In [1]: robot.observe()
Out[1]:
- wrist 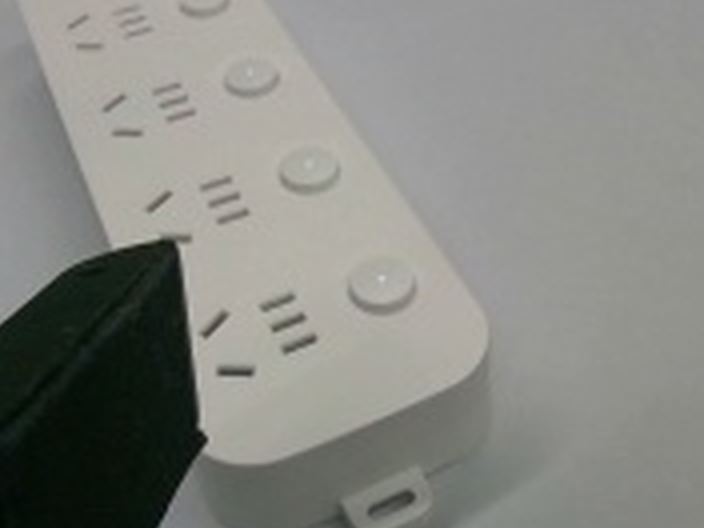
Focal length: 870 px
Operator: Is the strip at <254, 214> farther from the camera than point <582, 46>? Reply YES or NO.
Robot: NO
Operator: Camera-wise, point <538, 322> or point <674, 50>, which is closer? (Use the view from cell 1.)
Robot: Point <538, 322>
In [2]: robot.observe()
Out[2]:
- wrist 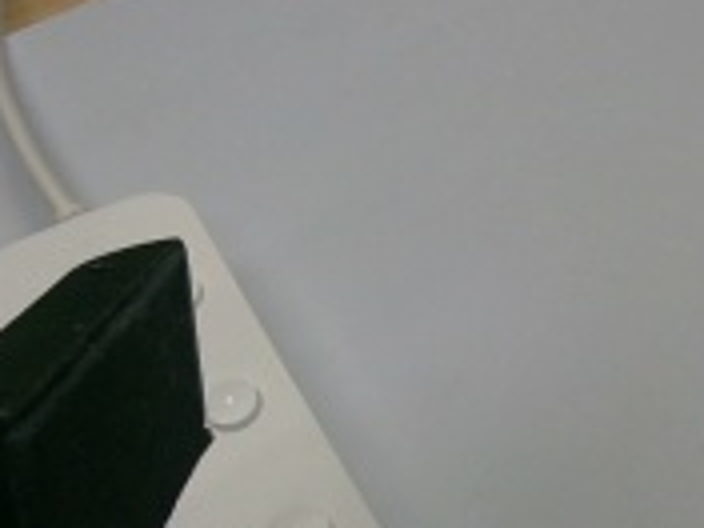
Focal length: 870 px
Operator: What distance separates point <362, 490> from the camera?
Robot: 243 mm
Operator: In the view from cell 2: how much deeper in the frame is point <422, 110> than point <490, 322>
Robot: 80 mm
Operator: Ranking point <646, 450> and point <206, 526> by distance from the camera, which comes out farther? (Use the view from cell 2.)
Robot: Point <646, 450>
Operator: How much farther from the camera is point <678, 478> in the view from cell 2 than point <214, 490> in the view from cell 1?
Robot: 50 mm
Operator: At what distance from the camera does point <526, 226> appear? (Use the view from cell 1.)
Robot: 252 mm
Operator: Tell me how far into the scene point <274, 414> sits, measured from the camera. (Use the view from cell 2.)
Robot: 221 mm
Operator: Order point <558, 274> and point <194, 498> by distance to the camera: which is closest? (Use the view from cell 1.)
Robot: Point <194, 498>
